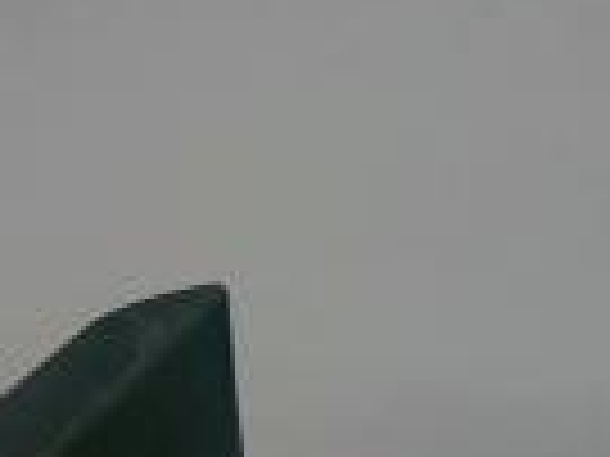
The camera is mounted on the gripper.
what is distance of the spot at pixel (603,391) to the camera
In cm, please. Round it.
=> 19 cm
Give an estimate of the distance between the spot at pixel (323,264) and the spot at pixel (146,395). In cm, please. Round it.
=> 15 cm
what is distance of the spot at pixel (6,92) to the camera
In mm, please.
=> 323 mm
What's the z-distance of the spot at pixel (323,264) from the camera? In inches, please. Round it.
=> 9 in
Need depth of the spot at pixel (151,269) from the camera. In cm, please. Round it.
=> 25 cm
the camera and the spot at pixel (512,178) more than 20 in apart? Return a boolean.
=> false
